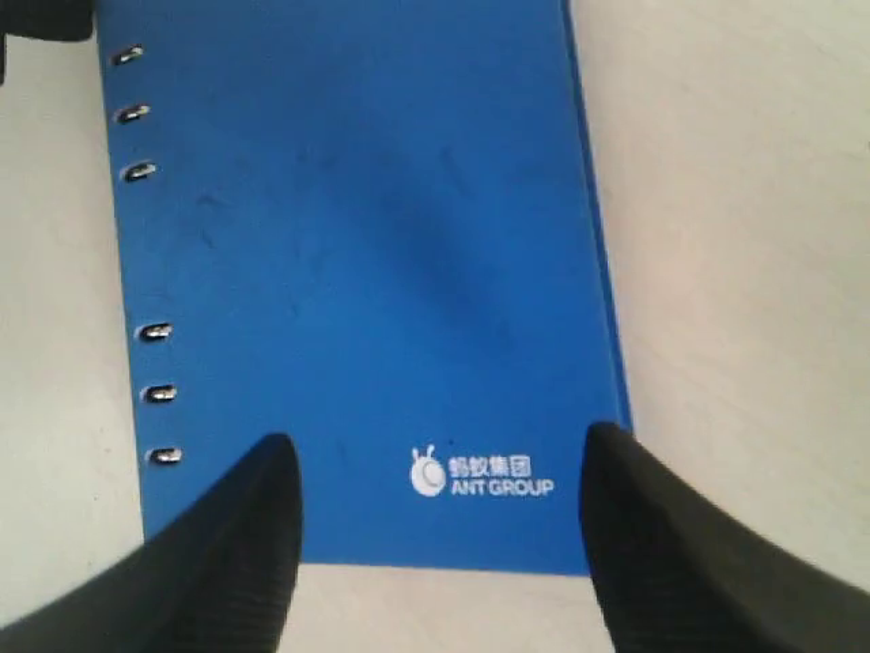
Prompt: How far are the gripper fingertips from the binder at pixel [354, 272]?
Response: around 6.9 cm

